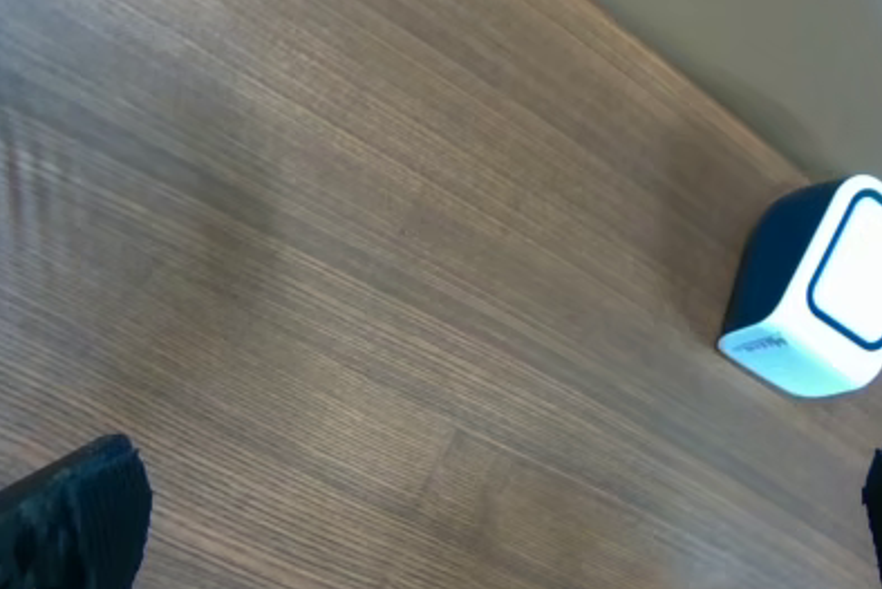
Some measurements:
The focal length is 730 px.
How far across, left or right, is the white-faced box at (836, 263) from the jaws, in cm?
right by 19.1 cm
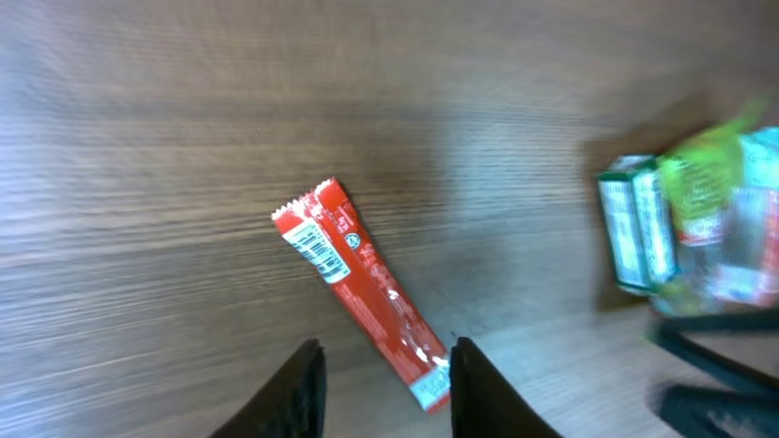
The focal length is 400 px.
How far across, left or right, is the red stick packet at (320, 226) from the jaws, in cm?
left by 3.2 cm
